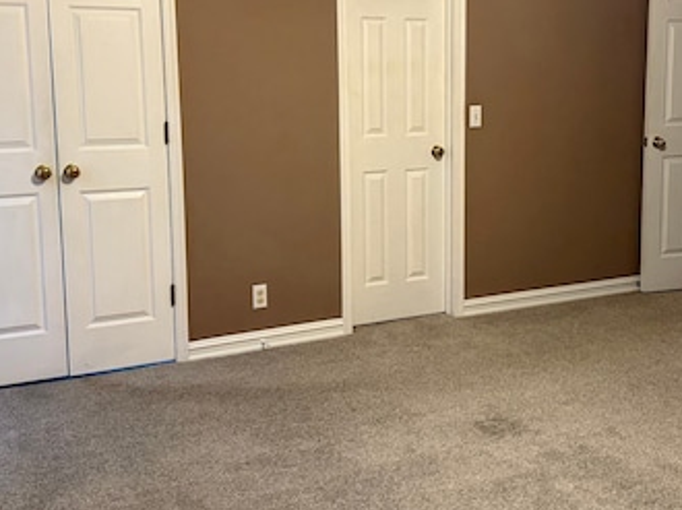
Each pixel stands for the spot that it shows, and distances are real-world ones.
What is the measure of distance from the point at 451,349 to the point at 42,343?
1.82m

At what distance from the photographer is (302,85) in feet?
13.3

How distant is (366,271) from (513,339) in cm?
82

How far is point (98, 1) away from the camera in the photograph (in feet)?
11.9

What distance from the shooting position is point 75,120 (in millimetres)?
3697

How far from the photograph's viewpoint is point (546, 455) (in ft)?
9.91

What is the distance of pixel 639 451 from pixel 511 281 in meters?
1.84

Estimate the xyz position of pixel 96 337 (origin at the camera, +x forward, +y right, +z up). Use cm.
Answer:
(394, -106, -36)

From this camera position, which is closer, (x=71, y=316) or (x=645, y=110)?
(x=71, y=316)

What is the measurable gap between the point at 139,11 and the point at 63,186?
2.65 feet

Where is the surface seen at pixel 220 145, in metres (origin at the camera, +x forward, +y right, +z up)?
(3.95, -0.54, 0.50)

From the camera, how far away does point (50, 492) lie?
291 centimetres

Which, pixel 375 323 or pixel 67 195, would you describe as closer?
pixel 67 195

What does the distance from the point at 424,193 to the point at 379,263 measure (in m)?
0.44

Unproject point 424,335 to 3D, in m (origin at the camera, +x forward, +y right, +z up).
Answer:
(4.37, 0.42, -0.40)

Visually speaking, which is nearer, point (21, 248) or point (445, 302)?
point (21, 248)

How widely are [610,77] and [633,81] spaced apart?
0.16m

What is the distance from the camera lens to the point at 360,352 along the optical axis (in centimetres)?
417

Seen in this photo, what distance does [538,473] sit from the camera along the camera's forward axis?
289 cm

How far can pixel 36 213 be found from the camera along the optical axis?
372 cm

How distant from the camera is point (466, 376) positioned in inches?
150
